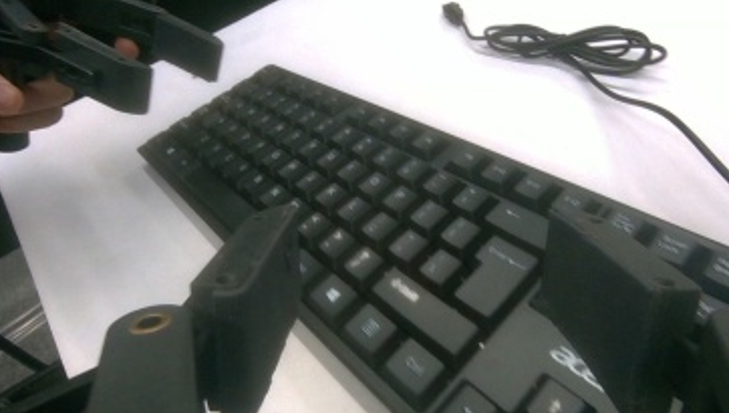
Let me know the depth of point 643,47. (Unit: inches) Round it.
Approximately 11 inches.
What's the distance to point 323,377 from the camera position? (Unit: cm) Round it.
Looks like 18 centimeters.
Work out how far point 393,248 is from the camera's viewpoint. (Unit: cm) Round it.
Close to 19 centimeters.
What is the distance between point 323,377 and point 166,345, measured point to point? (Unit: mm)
roughly 130 millimeters
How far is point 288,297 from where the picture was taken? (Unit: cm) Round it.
The camera is 9 centimeters from point 288,297.
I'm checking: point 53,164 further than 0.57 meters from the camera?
No.
